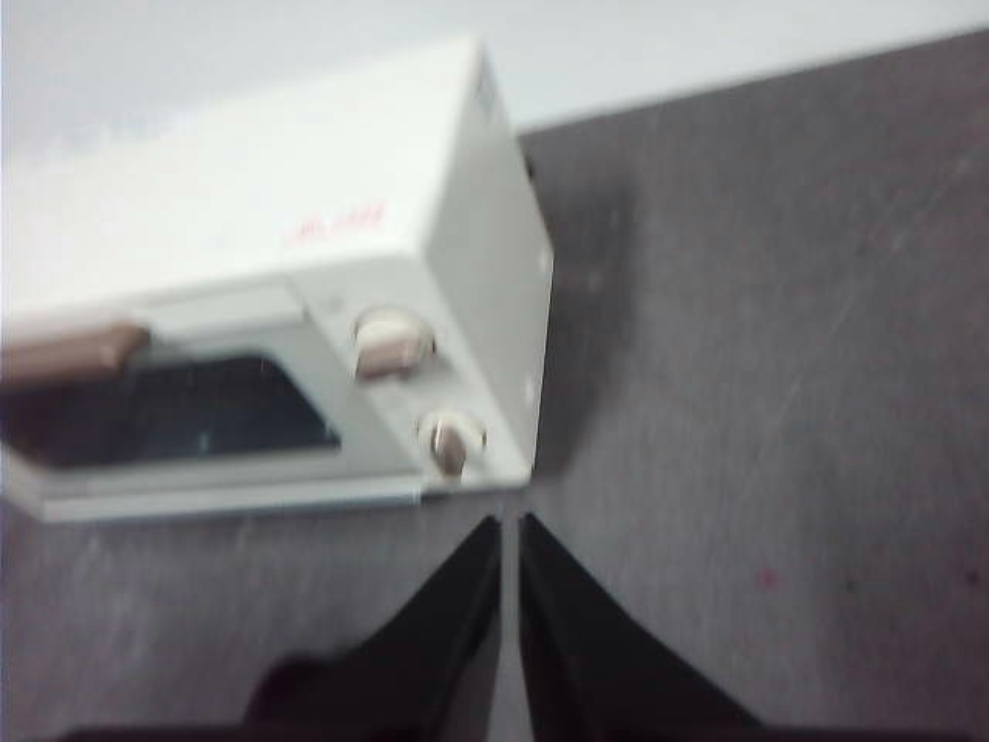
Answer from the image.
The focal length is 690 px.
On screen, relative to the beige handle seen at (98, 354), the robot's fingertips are lower.
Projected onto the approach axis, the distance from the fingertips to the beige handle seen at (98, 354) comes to 19 cm.
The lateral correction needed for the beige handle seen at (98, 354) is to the left.
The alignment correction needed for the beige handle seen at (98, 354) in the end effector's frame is 18 cm to the left and 3 cm down.
